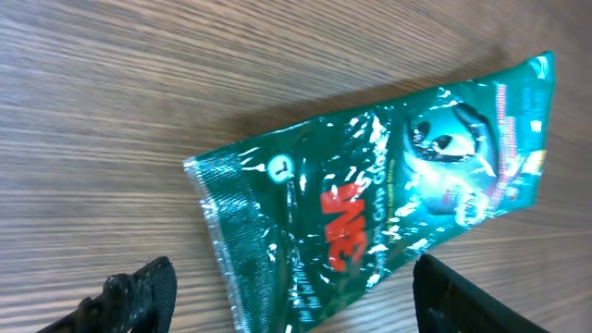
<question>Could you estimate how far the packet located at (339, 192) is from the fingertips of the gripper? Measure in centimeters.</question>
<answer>Measured from the fingertips, the packet located at (339, 192) is 8.7 centimeters away.</answer>
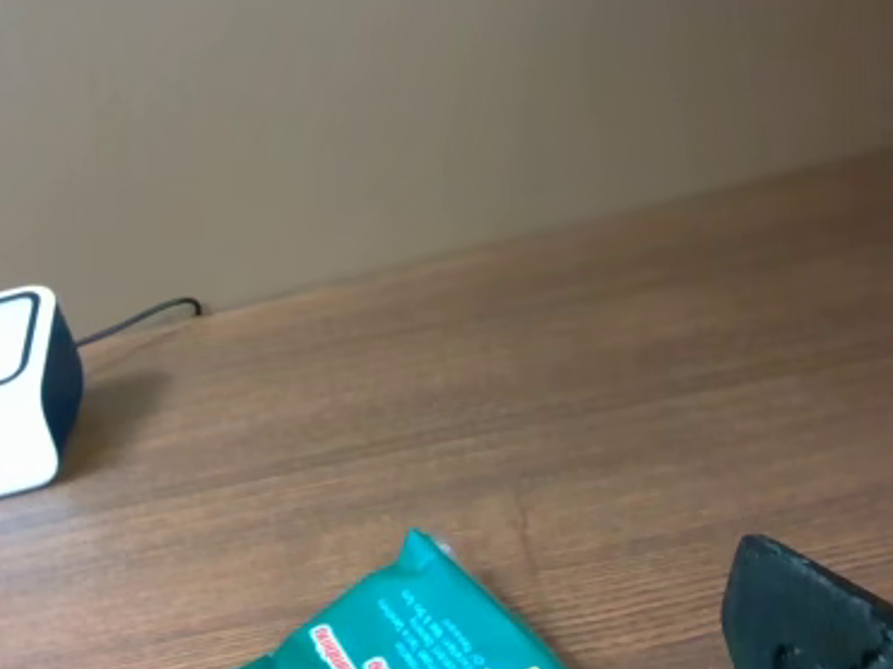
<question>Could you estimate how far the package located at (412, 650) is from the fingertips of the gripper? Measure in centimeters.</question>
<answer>Measured from the fingertips, the package located at (412, 650) is 19.8 centimeters away.</answer>
